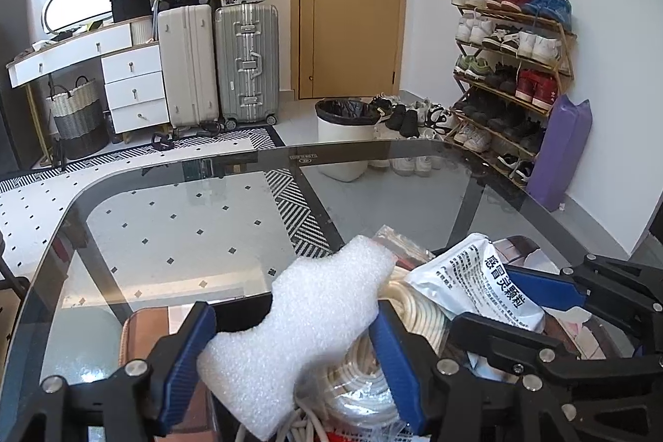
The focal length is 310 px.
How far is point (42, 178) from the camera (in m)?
1.355
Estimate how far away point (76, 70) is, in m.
1.481
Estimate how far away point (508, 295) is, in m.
0.132
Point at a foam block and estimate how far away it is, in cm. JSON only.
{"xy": [303, 335], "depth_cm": 10.1}
